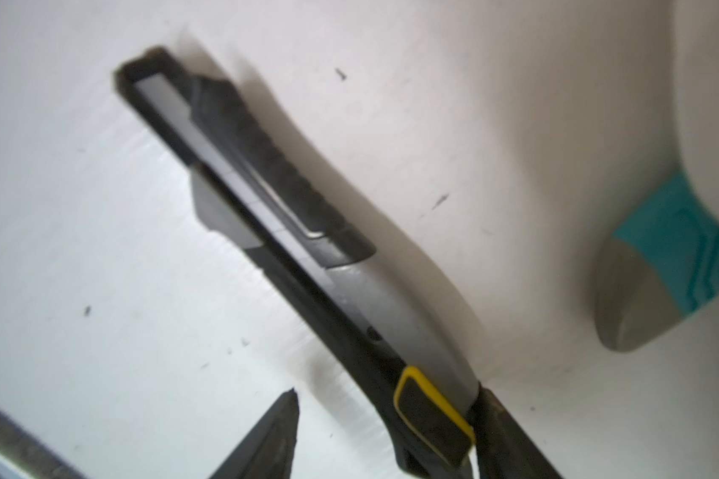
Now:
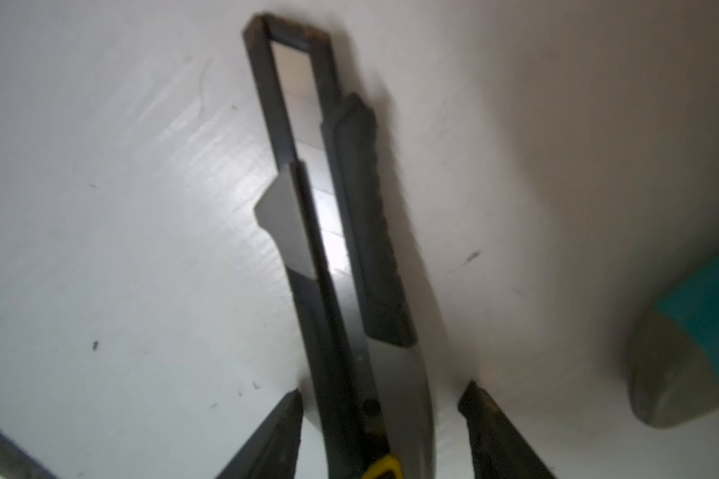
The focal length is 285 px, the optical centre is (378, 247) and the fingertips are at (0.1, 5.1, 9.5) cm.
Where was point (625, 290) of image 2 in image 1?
[584, 226]
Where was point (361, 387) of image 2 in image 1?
[355, 322]
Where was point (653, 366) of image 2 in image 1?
[612, 293]
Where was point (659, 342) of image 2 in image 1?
[616, 270]
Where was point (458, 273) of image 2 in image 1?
[429, 218]
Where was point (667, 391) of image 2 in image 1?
[627, 315]
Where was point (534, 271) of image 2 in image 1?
[499, 211]
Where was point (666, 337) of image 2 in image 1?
[621, 264]
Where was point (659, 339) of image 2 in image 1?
[616, 267]
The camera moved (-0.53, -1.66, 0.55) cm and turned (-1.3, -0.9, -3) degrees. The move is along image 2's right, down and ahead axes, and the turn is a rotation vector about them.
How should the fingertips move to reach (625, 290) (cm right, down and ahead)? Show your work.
Match in image 1: (584, 226)
Lens distortion: small
Corrected for the turn = (584, 226) rotated by (1.3, 0.9, 3) degrees = (592, 230)
Parallax in y = 230 − 290 = -60 px
Pixels from centre = 230 − 247 = -17 px
Depth = (focal length × move down − pixels from centre × move ahead) / parallax = (285 × (-1.66) − (-17) × 0.55) / (-60) = (-473.1 − (-9.35)) / (-60) = -463.75 / (-60) = 7.7 cm
Right of the camera = (x − centre x) × depth / focal length = (625 − 378) × 7.7 / 285 = 6.7 cm
Down from the camera = (y − centre y) × depth / focal length = (290 − 247) × 7.7 / 285 = 1.2 cm
Offset = (right, down, depth) − fingertips = (6.7, 1.2, 7.7) − (0.1, 5.1, 9.5) = (6.6, -3.9, -1.8) cm
Would the fingertips close on that exact spot? no
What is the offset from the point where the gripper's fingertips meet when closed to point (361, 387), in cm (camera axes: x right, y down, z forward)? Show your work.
Match in image 1: (355, 322)
Lens distortion: small
Corrected for the turn = (355, 322) rotated by (1.3, 0.9, 3) degrees = (356, 314)
Parallax in y = 314 − 387 = -73 px
Pixels from centre = 314 − 247 = 67 px
Depth = (focal length × move down − pixels from centre × move ahead) / parallax = (285 × (-1.66) − 67 × 0.55) / (-73) = (-473.1 − 36.85) / (-73) = -509.95 / (-73) = 7.0 cm
Right of the camera ≈ -0.4 cm
Down from the camera ≈ 3.2 cm
Offset = (right, down, depth) − fingertips = (-0.4, 3.2, 7.0) − (0.1, 5.1, 9.5) = (-0.5, -1.9, -2.5) cm
Would the fingertips close on that exact spot? no
